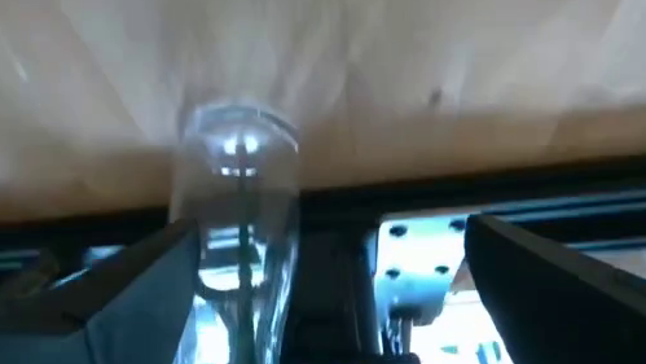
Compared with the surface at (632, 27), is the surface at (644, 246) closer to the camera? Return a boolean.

False

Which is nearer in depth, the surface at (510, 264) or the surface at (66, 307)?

The surface at (66, 307)

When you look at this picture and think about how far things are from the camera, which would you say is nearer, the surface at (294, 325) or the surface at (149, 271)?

The surface at (149, 271)

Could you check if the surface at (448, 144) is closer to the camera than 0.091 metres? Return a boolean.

False

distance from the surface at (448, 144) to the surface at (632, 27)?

0.083 metres

